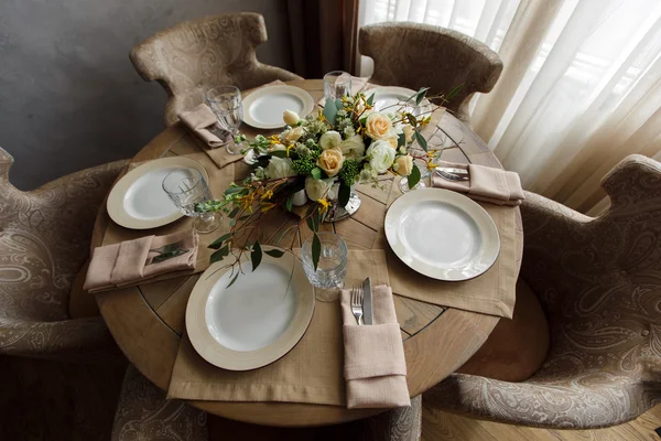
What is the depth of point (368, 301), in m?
0.79
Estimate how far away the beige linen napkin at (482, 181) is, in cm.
102.6
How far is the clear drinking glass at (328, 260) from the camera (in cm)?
83.8
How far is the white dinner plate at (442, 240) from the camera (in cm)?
93.2
